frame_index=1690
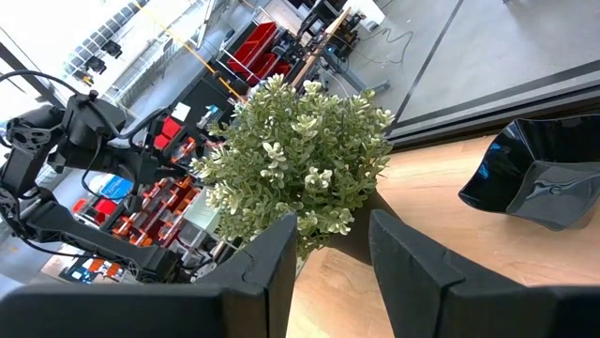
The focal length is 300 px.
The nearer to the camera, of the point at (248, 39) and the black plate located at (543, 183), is the black plate located at (543, 183).
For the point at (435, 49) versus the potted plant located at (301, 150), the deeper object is the point at (435, 49).
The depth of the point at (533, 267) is 21.3cm.
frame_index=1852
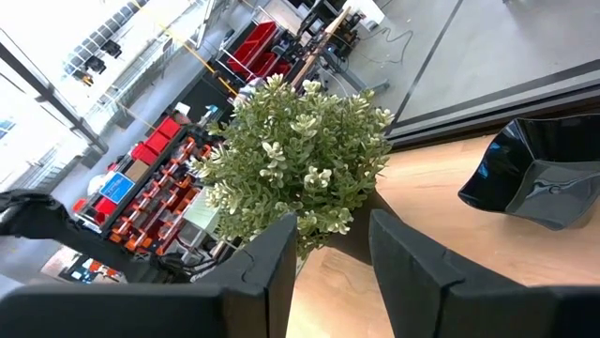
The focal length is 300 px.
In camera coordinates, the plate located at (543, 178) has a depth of 24.6cm.
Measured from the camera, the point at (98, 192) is 203.4cm away.
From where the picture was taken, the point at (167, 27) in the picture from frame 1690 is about 353.9cm away.
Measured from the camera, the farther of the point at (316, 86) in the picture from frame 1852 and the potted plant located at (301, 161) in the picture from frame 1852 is the point at (316, 86) in the picture from frame 1852.
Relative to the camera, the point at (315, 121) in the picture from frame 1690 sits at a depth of 23.5cm.
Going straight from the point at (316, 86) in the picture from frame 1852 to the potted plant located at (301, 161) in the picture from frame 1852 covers 8.1cm.
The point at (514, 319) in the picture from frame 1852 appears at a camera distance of 4.2cm.
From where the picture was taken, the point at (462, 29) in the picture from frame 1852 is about 246.2cm away.
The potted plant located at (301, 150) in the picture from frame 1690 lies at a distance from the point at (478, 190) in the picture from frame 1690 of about 15.3cm.
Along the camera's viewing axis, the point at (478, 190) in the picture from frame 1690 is 25.4cm out.
